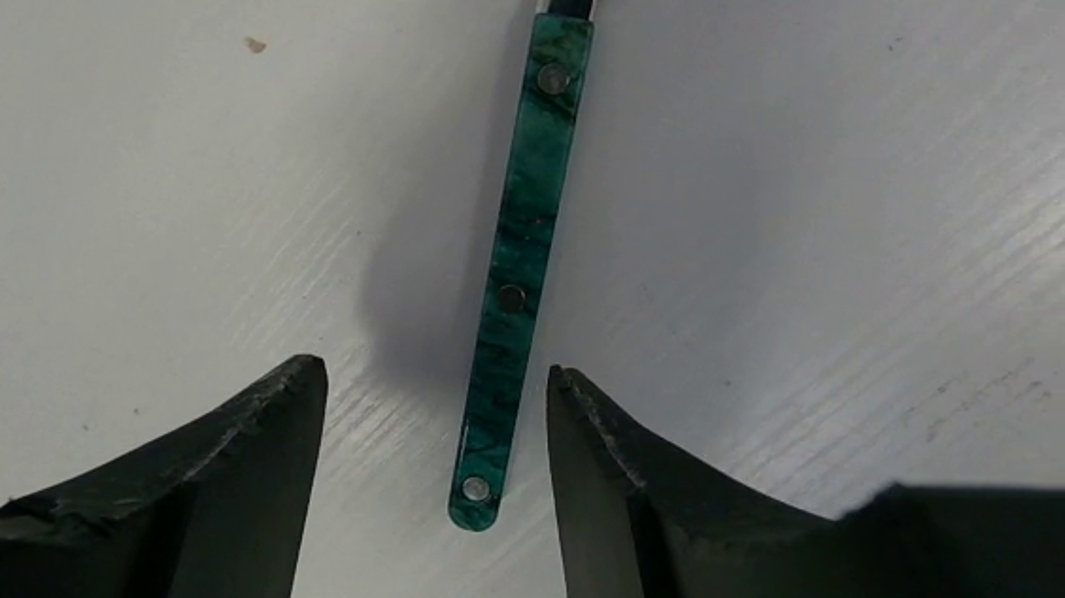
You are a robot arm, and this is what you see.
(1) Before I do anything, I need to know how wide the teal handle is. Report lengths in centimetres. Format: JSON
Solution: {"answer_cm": 1.2}
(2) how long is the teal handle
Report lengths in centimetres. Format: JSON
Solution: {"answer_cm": 11.5}
